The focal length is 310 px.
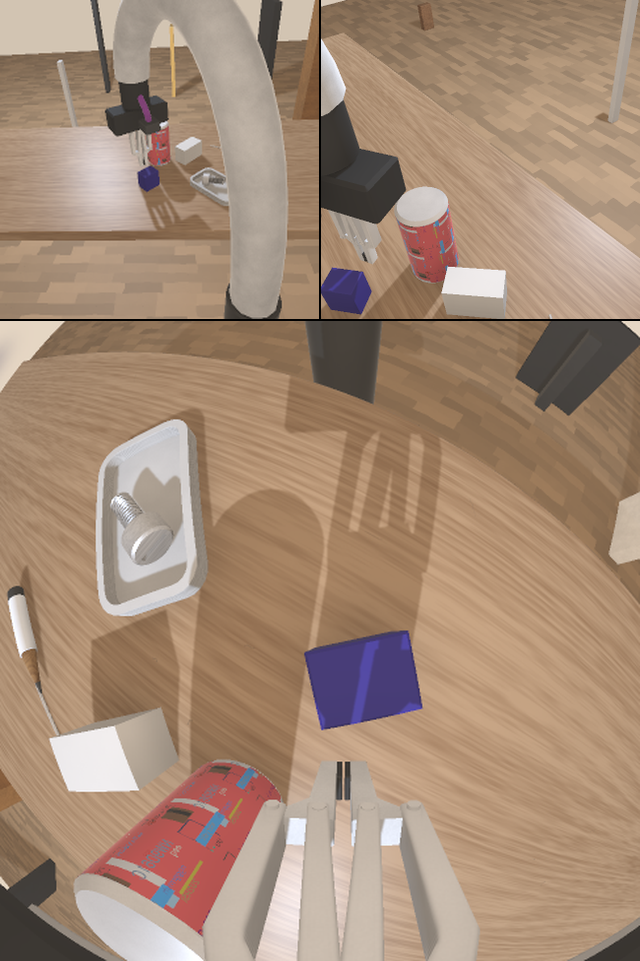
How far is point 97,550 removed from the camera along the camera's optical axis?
16.7 centimetres

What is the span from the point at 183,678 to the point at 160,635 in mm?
31

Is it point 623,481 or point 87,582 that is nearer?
point 87,582

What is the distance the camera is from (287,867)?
177mm

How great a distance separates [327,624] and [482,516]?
11.7cm

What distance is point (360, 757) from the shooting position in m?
0.170

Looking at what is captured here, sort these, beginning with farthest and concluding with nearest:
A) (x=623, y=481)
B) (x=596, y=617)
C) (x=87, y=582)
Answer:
(x=623, y=481) > (x=87, y=582) > (x=596, y=617)

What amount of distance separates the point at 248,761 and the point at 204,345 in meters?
1.960

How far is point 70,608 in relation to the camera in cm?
18.7

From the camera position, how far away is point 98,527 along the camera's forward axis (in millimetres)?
166

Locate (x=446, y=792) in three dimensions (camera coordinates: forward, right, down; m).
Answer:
(0.166, 0.078, 0.096)

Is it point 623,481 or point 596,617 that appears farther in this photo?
point 623,481

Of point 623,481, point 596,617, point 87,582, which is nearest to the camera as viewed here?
point 596,617

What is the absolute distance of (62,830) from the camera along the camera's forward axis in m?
0.199

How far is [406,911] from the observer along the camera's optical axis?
17.0cm

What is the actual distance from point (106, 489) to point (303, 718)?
21.5 centimetres

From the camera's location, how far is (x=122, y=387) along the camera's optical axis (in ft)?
0.593

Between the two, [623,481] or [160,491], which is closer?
[160,491]

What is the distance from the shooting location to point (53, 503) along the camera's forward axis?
7.42 inches

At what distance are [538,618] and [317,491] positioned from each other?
158 millimetres

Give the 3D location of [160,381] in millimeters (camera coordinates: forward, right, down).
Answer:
(177, -145, -226)

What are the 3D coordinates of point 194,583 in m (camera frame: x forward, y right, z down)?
(0.166, -0.073, -0.033)

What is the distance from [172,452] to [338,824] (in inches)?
10.83
